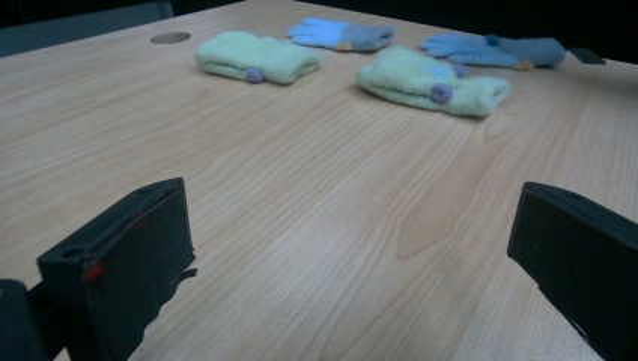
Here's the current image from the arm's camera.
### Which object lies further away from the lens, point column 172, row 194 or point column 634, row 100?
point column 634, row 100

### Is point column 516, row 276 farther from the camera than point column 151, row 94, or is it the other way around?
point column 151, row 94

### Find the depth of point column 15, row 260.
15.1 cm

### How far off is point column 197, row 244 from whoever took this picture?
15.8 cm

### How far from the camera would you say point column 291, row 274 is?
14.5 cm

